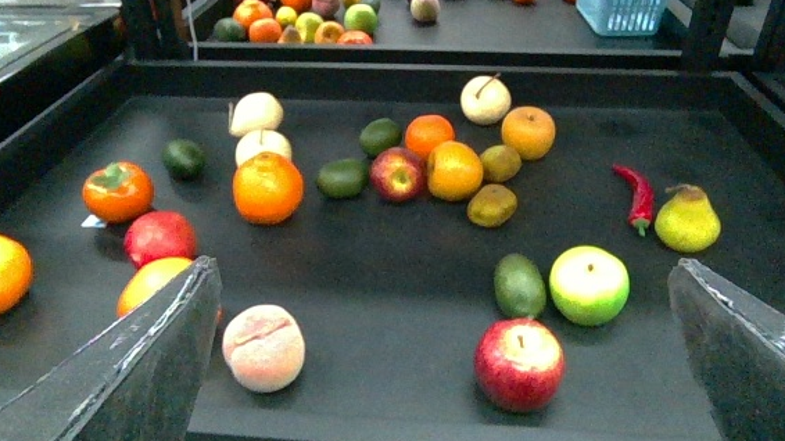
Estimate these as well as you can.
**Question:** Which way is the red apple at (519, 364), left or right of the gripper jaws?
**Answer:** right

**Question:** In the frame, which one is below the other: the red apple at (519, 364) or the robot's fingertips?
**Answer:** the red apple at (519, 364)

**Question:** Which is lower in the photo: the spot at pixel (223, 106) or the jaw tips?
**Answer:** the jaw tips

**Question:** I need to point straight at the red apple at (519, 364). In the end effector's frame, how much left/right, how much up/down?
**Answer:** right by 4.0 inches; down by 13.2 inches

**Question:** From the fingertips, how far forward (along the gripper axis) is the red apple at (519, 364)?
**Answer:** 10.0 inches

